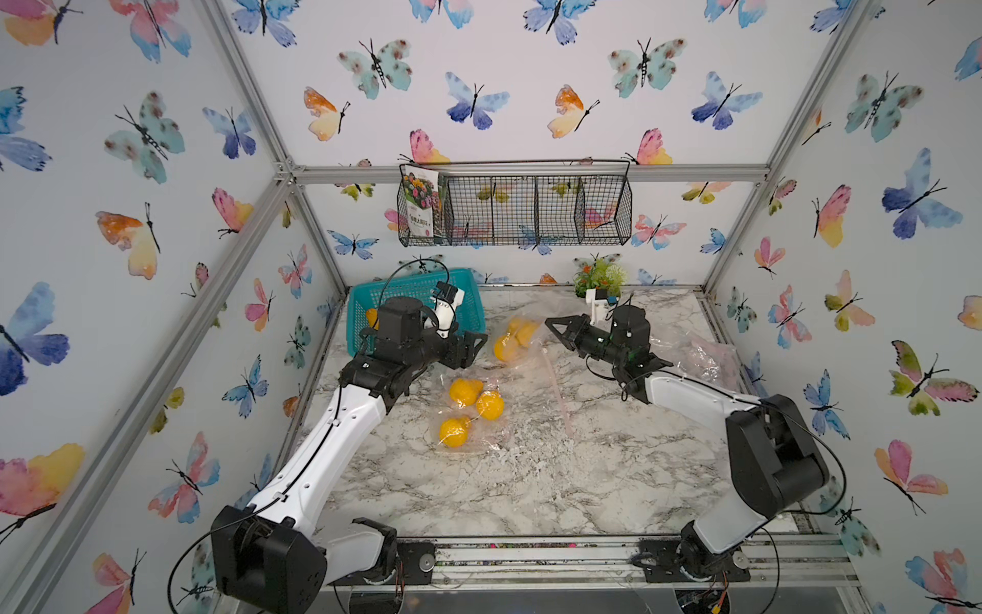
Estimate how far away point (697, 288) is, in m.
1.260
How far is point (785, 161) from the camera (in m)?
0.913
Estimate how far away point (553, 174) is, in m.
0.937
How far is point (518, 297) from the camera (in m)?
1.214
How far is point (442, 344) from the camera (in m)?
0.670
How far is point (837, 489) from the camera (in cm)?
78.5
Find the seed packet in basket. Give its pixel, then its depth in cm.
(420, 194), 90.8 cm
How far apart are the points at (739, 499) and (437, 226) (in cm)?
78.7
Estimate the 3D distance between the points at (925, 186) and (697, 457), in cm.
63.7
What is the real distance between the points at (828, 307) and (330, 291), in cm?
129.5
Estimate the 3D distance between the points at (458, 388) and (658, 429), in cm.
49.7
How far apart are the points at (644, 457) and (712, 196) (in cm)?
70.2
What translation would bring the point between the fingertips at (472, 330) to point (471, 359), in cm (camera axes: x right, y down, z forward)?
0.5, 5.2, -7.3
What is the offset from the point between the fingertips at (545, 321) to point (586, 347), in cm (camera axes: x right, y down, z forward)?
7.5, 5.4, -7.7
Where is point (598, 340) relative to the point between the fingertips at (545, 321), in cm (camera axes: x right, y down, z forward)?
9.5, 3.8, -9.0
